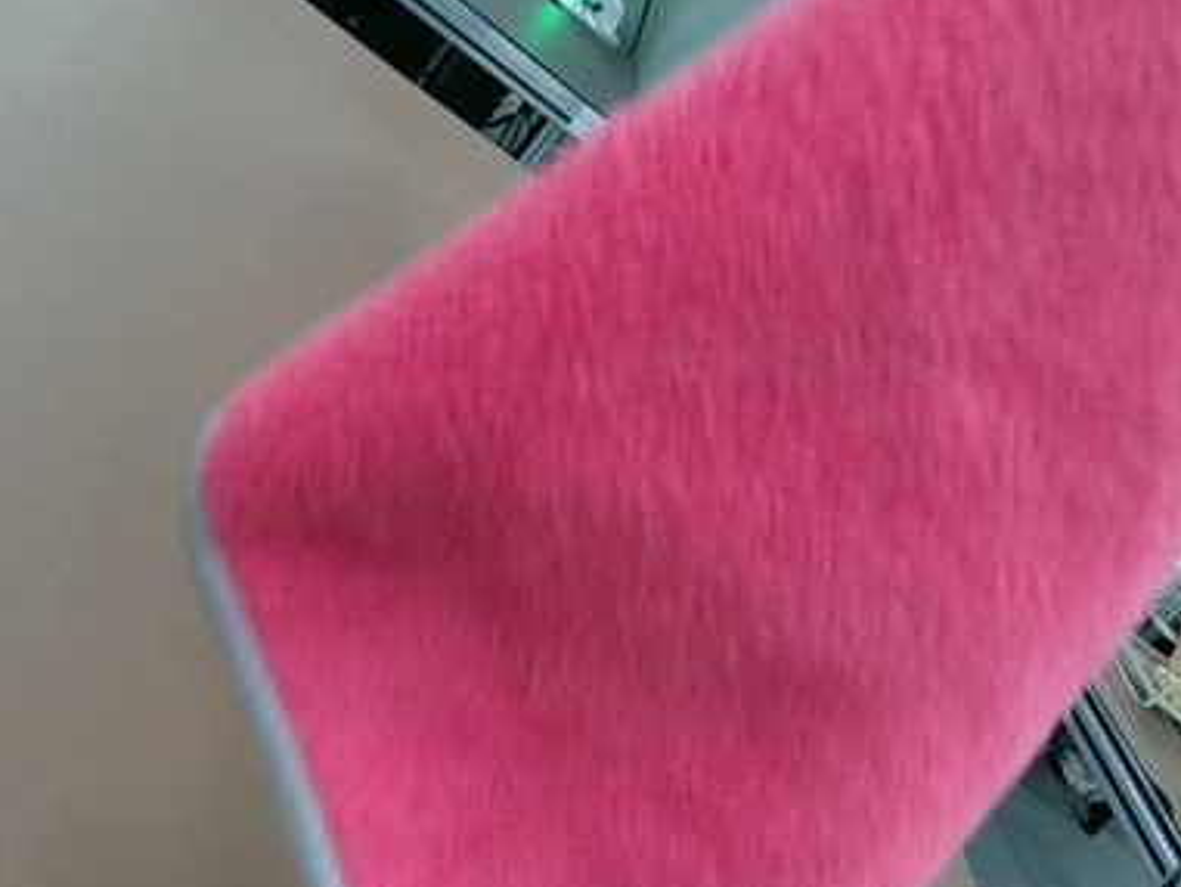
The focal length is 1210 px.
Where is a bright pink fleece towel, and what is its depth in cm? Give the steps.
Location: (671, 559)
Edge pixels: (687, 78), (1101, 662)
Size in the image = √((1101 − 687)² + (662 − 78)²) = 716 px
Real size ≈ 10.6 cm
Depth = focal length × real size ÷ size in the image = 1210 × 10.6 ÷ 716 = 17.9 cm
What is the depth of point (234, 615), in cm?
18.9
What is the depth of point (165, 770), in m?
0.497
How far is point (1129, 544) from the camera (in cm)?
17.4
